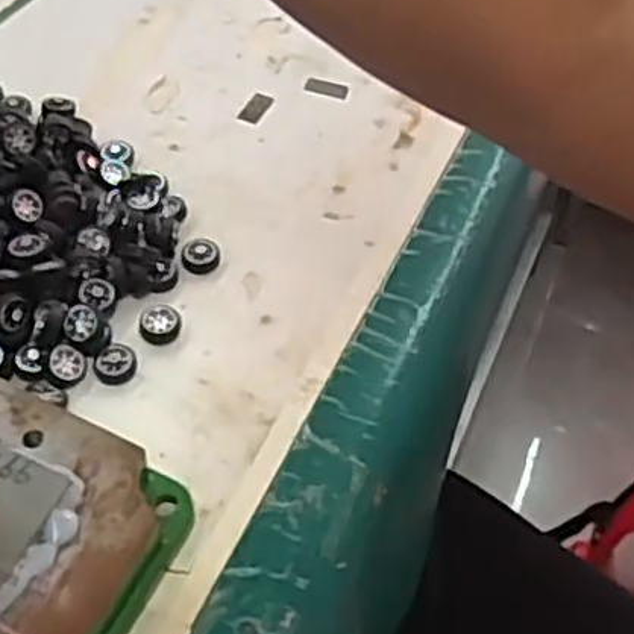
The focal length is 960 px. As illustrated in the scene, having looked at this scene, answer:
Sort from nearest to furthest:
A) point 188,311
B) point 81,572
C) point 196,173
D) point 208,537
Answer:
1. point 81,572
2. point 208,537
3. point 188,311
4. point 196,173

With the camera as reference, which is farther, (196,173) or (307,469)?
(196,173)

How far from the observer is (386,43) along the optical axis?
29.6 cm

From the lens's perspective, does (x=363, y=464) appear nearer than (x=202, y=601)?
No

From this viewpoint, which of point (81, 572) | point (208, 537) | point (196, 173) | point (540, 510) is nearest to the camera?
point (81, 572)

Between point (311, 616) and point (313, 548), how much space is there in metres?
0.03

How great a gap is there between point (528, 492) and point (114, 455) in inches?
45.19

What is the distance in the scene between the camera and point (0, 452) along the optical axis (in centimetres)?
38.5

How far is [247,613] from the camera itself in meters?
0.39

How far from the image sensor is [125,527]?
37.8 centimetres

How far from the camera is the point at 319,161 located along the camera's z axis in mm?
561

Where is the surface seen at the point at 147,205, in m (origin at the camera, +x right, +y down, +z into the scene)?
(-0.090, -0.059, 0.507)

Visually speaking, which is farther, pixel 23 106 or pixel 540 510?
pixel 540 510

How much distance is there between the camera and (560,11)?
11.07 inches

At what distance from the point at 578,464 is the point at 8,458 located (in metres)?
1.20

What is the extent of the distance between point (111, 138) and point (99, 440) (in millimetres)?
210

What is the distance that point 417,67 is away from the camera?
301mm

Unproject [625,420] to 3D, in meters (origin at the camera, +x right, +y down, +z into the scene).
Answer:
(0.450, 0.148, 1.451)

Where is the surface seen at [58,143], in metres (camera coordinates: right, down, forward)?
(-0.142, -0.095, 0.519)

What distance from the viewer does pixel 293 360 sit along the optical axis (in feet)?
1.54

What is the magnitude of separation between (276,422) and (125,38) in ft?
1.06

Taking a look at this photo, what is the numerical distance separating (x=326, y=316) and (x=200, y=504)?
0.12 m

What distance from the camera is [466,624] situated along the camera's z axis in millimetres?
774
